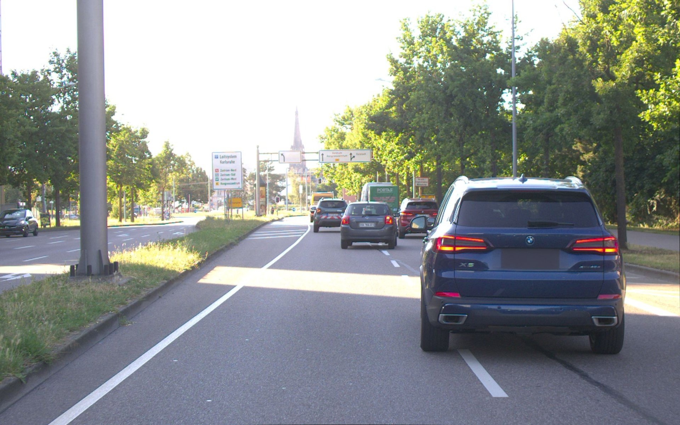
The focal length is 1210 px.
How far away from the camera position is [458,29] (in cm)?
6053

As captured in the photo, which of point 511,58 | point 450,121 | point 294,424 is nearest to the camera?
point 294,424

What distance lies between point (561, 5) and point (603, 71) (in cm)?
241

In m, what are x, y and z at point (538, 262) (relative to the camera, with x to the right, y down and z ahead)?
(1.75, 0.47, 10.62)

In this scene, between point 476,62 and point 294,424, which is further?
point 476,62

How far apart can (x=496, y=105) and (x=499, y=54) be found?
2.18m

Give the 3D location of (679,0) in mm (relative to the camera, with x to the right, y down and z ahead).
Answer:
(5599, -3374, 19869)

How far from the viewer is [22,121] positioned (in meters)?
70.5

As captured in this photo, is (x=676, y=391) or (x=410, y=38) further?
(x=410, y=38)

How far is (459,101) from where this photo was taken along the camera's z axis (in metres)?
51.8

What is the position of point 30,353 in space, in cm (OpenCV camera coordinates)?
(-252, 118, 994)

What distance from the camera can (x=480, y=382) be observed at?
10.4 meters

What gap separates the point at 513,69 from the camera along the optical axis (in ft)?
164

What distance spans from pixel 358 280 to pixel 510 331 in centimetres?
1270

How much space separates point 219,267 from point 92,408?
1814cm

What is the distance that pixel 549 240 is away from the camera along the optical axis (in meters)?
10.5

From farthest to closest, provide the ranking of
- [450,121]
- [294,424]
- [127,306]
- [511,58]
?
[450,121]
[511,58]
[127,306]
[294,424]

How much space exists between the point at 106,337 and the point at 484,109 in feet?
122

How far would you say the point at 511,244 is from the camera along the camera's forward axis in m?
10.5

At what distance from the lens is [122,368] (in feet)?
35.9

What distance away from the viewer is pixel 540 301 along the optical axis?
10.6 m

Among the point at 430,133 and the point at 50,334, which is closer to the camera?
the point at 50,334

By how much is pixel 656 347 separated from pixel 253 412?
5.74 meters
